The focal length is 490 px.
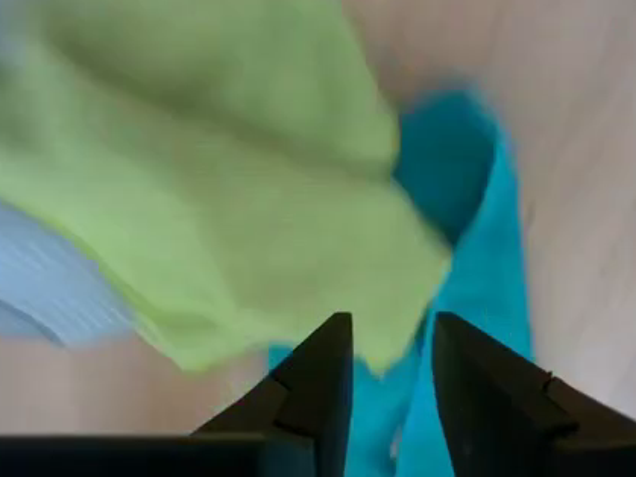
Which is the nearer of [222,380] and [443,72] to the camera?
[443,72]

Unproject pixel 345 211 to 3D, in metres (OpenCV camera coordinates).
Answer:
(0.012, -0.012, 0.216)

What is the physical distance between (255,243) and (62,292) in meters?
0.100

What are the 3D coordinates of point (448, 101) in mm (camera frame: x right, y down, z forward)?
(60, -63, 222)

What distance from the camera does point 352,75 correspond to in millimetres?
218

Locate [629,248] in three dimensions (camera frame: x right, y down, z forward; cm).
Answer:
(16.7, 0.5, 25.4)

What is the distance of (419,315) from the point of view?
0.242 meters

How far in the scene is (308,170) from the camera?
0.699ft

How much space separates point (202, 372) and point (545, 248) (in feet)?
0.688

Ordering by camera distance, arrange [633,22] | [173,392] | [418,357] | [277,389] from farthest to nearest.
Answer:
1. [173,392]
2. [418,357]
3. [633,22]
4. [277,389]

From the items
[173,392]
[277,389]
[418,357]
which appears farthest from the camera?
[173,392]

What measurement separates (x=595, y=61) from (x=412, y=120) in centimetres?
8.5

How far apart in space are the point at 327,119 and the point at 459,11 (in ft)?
0.236

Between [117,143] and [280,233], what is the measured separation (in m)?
0.072

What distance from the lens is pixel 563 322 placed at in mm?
276

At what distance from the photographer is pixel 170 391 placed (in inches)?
12.09

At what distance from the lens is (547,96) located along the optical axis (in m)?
0.220

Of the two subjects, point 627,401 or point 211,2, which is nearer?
point 211,2

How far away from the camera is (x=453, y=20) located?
208mm

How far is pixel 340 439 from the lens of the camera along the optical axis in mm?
79

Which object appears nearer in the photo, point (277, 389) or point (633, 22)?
point (277, 389)

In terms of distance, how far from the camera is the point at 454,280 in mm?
259

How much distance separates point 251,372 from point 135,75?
17.7 centimetres
